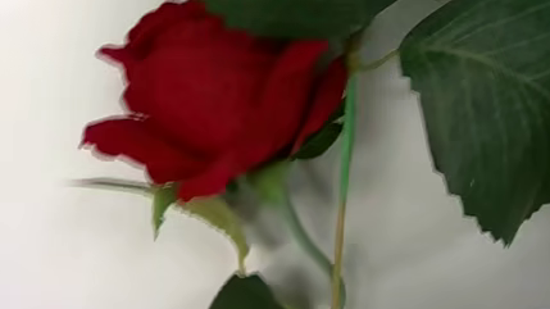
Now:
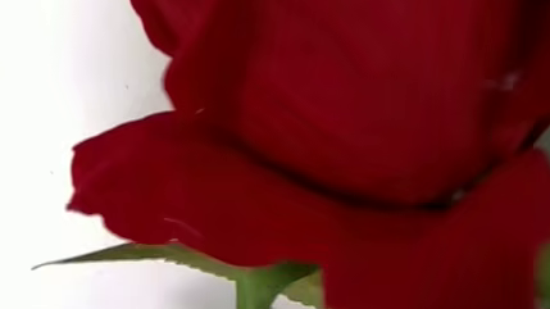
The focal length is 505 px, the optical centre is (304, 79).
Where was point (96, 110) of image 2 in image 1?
[79, 125]
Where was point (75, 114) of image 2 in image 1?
[64, 127]
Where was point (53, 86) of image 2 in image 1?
[51, 109]
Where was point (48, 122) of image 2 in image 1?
[46, 131]
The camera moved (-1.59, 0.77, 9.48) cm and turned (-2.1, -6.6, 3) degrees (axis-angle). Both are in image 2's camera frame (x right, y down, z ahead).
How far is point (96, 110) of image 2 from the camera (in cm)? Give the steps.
Match in image 1: (79, 125)
Lens distortion: small
Without the rotation = (79, 125) rotated by (2.1, 6.6, -3) degrees = (148, 115)
Disparity in x = 148 − 96 = 52 px
Pixels from centre = 148 − 304 = -156 px
Depth = (focal length × move right − pixels from centre × move ahead) ÷ disparity = (505 × (-1.59) − (-156) × 9.48) ÷ 52 = (-802.95 − (-1478.88)) ÷ 52 = 675.93 ÷ 52 = 13.0 cm
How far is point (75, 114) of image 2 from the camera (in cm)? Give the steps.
Match in image 1: (64, 127)
Lens distortion: small
Without the rotation = (64, 127) rotated by (2.1, 6.6, -3) degrees = (135, 117)
Disparity in x = 135 − 75 = 60 px
Pixels from centre = 135 − 304 = -169 px
Depth = (focal length × move right − pixels from centre × move ahead) ÷ disparity = (505 × (-1.59) − (-169) × 9.48) ÷ 60 = (-802.95 − (-1602.12)) ÷ 60 = 799.17 ÷ 60 = 13.3 cm
